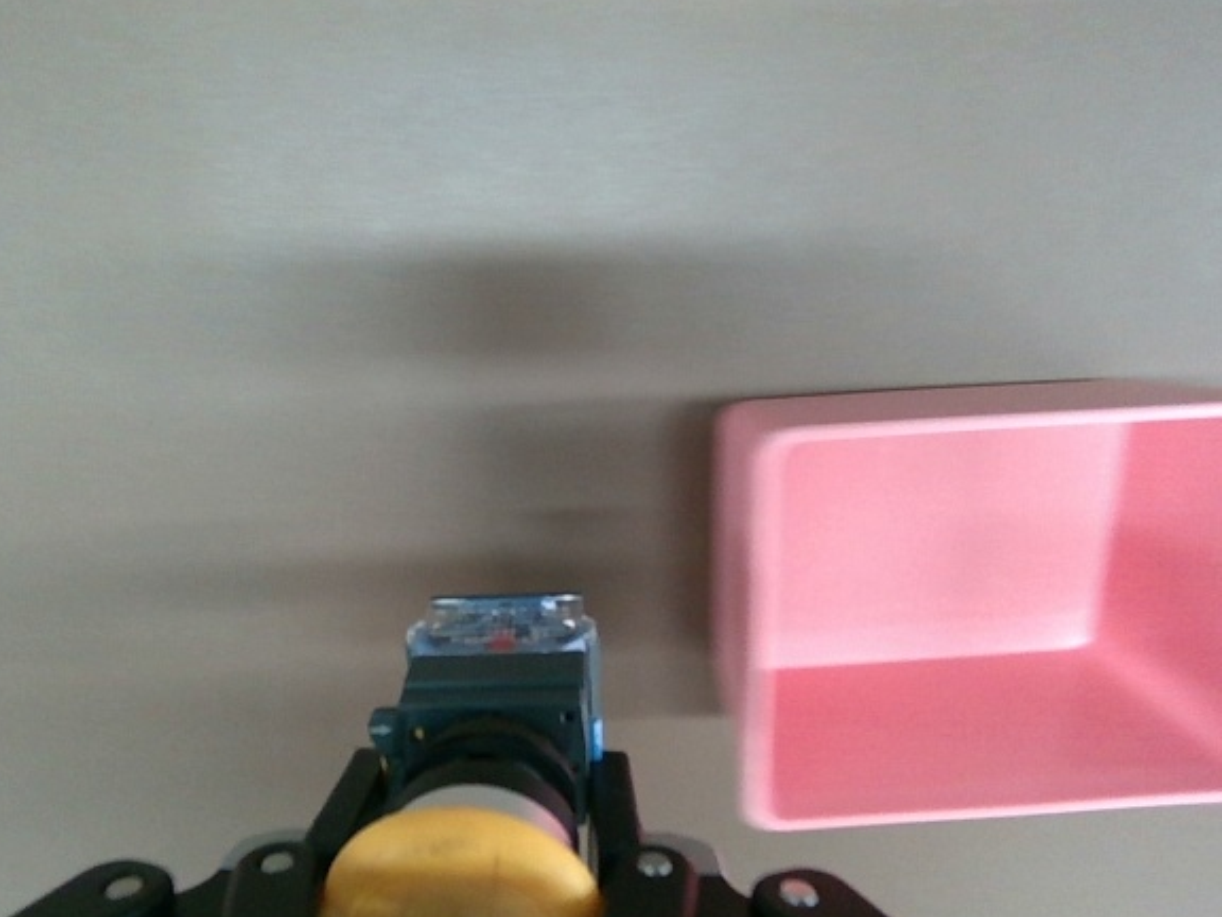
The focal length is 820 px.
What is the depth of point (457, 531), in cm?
26.3
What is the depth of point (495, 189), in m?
0.23
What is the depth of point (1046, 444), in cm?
25.8
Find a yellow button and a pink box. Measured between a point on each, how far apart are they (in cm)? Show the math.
Yellow button: at (455, 907), depth ≈ 10.6 cm
Pink box: at (970, 578), depth ≈ 27.2 cm
Offset across the image ≈ 15.5 cm
Depth offset = 27.2 - 10.6 = 16.6 cm
Distance = sqrt(offset across the image^2 + depth offset^2) = sqrt(15.5^2 + 16.6^2) = 22.7 cm
